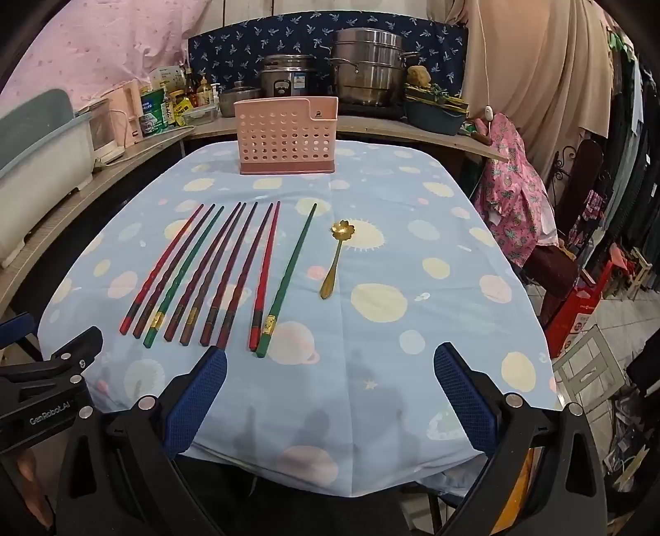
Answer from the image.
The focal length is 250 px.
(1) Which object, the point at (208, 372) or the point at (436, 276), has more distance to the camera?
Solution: the point at (436, 276)
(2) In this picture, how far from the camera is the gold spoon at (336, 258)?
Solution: 28.6cm
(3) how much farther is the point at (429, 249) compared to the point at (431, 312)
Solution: 7.0cm
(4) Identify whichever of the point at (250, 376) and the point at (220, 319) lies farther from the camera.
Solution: the point at (220, 319)
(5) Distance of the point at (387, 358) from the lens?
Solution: 20.2cm
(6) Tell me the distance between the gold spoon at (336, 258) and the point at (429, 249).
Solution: 12.0cm
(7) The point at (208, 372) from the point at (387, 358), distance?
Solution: 14.9cm
